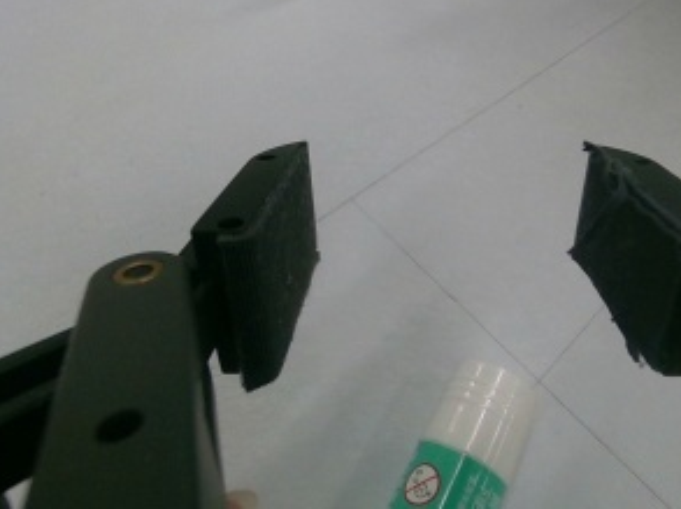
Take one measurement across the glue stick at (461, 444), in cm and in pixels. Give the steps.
Actual size ≈ 2.4 cm
Edge pixels: (428, 429), (515, 469)
Apparent size = √((515 − 428)² + (469 − 429)²) = 96 px
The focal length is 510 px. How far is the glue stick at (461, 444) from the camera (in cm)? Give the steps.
Distance from the camera = focal length × actual size / apparent size = 510 × 2.4 / 96 = 12.8 cm
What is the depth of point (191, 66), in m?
0.217
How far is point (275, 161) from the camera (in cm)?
10.3
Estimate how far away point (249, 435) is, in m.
0.142
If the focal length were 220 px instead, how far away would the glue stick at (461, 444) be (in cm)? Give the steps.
Distance from the camera = focal length × actual size / apparent size = 220 × 2.4 / 96 = 5.5 cm
